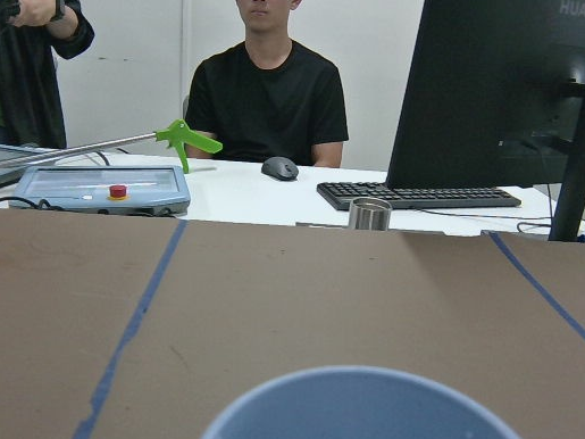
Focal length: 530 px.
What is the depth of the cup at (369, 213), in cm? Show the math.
Real size ≈ 5.3 cm
Endpoints: (350, 212), (389, 215)
Size in the image = √((389 − 350)² + (215 − 212)²) = 39 px
Distance from the camera = focal length × real size ÷ size in the image = 530 × 5.3 ÷ 39 = 72.0 cm
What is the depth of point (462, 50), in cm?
68.7
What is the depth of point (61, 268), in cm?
50.7
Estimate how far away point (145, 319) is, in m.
0.439
